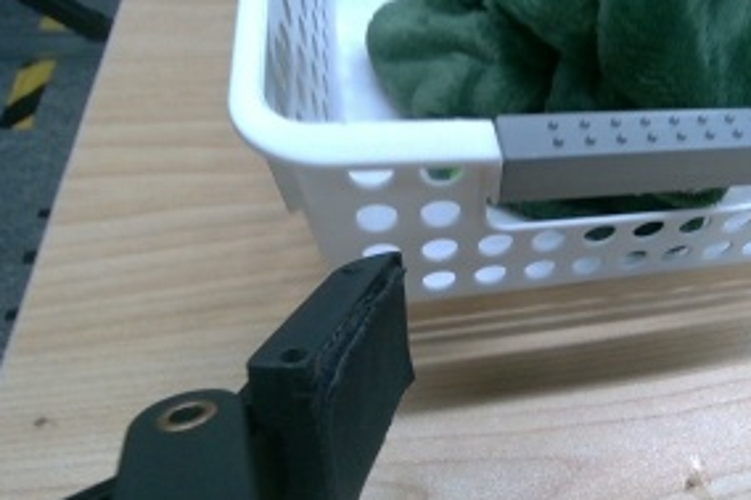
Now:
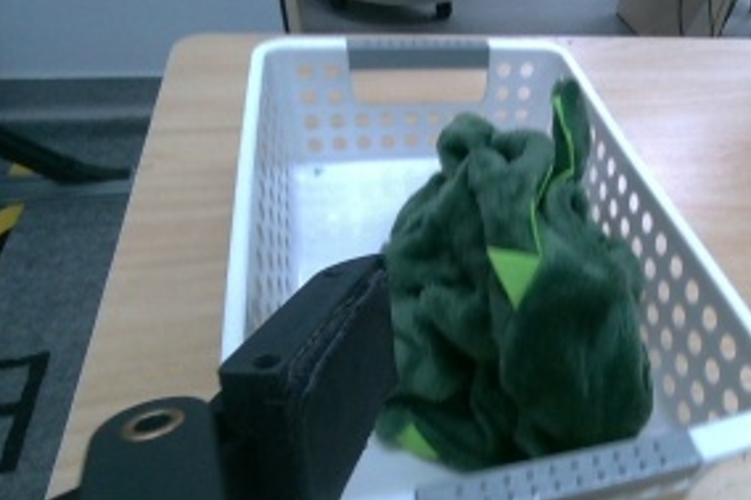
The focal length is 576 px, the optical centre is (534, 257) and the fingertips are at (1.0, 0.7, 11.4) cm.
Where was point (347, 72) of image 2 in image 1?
out of view
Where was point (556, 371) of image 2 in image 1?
[675, 19]
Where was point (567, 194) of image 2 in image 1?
out of view
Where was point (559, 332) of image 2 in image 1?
out of view
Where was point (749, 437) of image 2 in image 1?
out of view
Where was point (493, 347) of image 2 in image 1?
[590, 7]
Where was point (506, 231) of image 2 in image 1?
out of view
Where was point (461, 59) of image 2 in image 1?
out of view
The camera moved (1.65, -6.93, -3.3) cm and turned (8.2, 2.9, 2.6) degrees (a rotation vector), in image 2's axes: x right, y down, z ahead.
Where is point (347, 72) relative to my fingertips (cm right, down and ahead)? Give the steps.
In image 1: out of view, so can't triangulate
Depth by eye ≈ 31.4 cm
Right of the camera = (x - centre x) · depth / focal length = (347 - 534) · 31.4 / 576 = -10.2 cm
Down from the camera = (y - centre y) · depth / focal length = (72 - 257) · 31.4 / 576 = -10.1 cm
From the fingertips = (right, down, depth) - fingertips = (-10.2, -10.1, 31.4) - (1.0, 0.7, 11.4) = (-11.2, -10.8, 20.0) cm
Between the fingers? no
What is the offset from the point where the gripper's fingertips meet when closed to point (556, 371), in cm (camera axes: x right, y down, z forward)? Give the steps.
In image 1: (675, 19)
Lens distortion: small
Corrected for the turn = (675, 19) rotated by (-8.2, -2.9, -2.6) degrees = (630, 108)
Parallax in y = 108 - 371 = -263 px
Pixels from centre = 108 - 257 = -149 px
Depth = (focal length · move down - pixels from centre · move ahead) / parallax = (576 · (-6.93) - (-149) · (-3.3)) / (-263) = (-3991.68 - 491.7) / (-263) = -4483.38 / (-263) = 17.0 cm
Right of the camera = (x - centre x) · depth / focal length = (556 - 534) · 17.0 / 576 = 0.6 cm
Down from the camera = (y - centre y) · depth / focal length = (371 - 257) · 17.0 / 576 = 3.4 cm
From the fingertips = (right, down, depth) - fingertips = (0.6, 3.4, 17.0) - (1.0, 0.7, 11.4) = (-0.4, 2.7, 5.6) cm
Between the fingers? no
